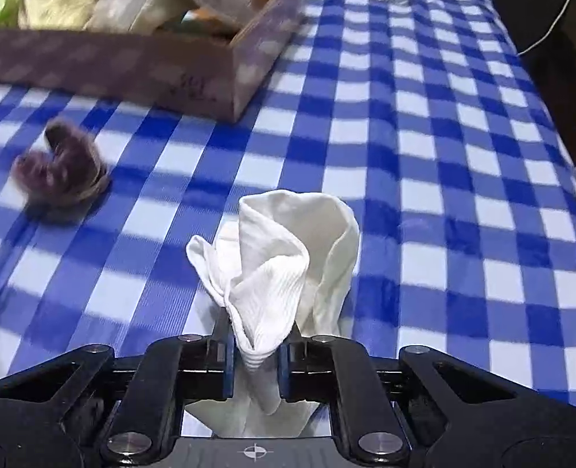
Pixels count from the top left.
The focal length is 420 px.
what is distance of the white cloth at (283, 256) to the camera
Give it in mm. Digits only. 130
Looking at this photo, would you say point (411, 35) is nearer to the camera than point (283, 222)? No.
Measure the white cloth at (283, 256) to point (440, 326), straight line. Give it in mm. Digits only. 132
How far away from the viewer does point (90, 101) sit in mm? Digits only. 319
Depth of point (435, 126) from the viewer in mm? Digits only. 326
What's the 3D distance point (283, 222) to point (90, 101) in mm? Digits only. 265
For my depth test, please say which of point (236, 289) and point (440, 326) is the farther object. point (440, 326)
